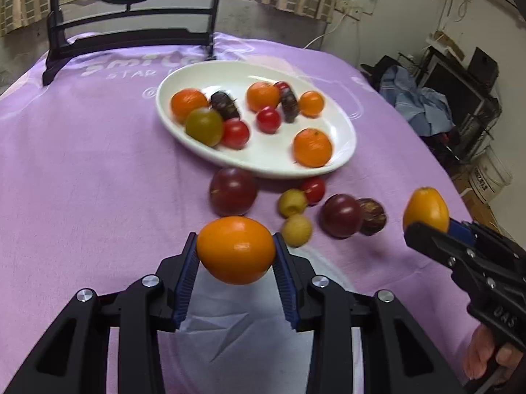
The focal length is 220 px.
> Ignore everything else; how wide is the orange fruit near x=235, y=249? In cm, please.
3.8 cm
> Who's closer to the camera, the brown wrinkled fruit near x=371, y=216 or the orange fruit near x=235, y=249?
The orange fruit
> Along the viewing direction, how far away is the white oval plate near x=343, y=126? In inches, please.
11.0 in
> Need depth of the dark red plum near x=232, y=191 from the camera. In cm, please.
16.8 cm
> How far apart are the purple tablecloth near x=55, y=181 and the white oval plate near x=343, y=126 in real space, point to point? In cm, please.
35.8 cm
